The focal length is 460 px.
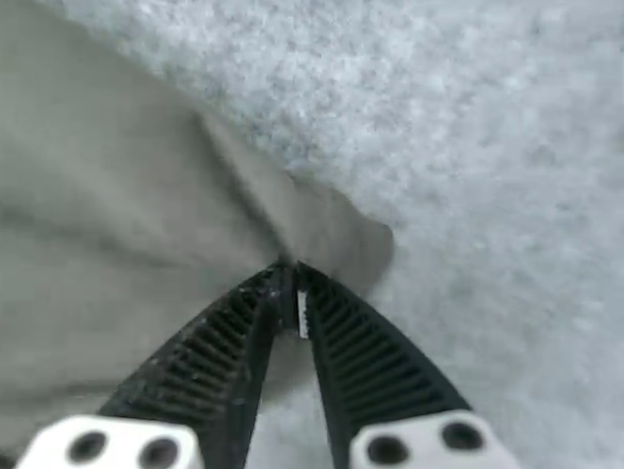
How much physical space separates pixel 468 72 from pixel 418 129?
18 mm

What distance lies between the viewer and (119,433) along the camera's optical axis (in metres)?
0.075

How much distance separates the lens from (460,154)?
127mm

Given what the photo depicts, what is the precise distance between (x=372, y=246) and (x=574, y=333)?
0.075 metres

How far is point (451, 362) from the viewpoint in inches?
5.99

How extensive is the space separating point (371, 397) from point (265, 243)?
5.7 cm

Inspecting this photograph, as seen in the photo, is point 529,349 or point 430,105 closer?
point 430,105

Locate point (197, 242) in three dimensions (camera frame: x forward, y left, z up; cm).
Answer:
(13.0, 3.2, -0.2)

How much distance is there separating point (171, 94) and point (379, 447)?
0.304 feet

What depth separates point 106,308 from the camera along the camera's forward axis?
0.137 m

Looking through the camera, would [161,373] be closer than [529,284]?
Yes

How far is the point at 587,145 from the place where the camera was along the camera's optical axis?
12.9 cm

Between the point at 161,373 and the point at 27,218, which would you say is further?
the point at 27,218

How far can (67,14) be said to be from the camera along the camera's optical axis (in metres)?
0.107

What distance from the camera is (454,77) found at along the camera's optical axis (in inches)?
4.70

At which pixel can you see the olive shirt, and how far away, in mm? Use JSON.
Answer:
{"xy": [109, 216], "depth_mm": 124}

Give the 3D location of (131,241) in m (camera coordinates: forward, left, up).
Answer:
(0.128, 0.050, -0.002)

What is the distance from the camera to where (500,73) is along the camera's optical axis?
4.72 inches
